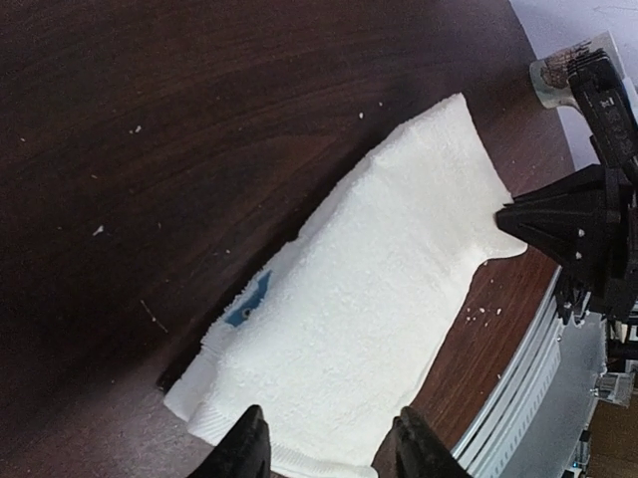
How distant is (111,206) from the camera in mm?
122

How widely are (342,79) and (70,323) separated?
19.8 cm

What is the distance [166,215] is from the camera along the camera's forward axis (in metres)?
0.136

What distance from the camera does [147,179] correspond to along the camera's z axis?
0.428 feet

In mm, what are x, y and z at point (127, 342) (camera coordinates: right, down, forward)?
(-86, 40, 123)

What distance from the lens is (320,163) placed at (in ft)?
0.593

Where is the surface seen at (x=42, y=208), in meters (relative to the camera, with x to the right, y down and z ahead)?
(-0.118, -0.017, 0.104)

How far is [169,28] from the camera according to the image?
0.436ft

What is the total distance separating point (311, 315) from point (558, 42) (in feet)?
1.954

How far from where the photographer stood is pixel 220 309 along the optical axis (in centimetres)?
14.8

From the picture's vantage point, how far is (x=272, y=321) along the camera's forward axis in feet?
0.474

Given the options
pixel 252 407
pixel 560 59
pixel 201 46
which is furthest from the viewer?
pixel 560 59

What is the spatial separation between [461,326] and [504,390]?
12.6 centimetres

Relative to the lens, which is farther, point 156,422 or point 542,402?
point 542,402

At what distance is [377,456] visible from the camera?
19.8 centimetres

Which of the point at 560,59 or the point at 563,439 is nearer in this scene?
the point at 560,59

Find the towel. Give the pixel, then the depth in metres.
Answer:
[389, 288], 0.186 metres

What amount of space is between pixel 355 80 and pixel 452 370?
0.739 ft
